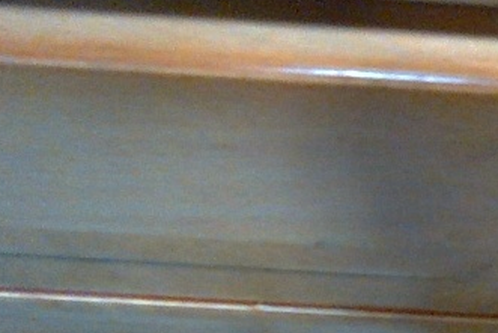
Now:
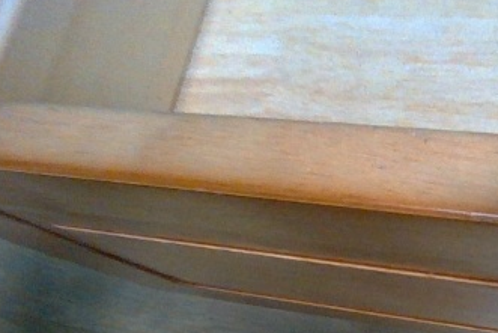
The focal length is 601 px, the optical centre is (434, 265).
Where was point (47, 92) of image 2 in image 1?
out of view
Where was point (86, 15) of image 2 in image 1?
out of view
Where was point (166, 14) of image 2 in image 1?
out of view
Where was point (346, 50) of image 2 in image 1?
out of view
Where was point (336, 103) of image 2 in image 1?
out of view
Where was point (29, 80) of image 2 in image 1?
out of view
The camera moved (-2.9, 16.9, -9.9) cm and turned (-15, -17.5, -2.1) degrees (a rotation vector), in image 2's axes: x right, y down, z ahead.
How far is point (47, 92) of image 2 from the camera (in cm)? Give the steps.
In image 1: out of view, so can't triangulate
Depth ~ 17.9 cm
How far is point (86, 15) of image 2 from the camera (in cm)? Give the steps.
In image 1: out of view, so can't triangulate
Depth ~ 18.9 cm
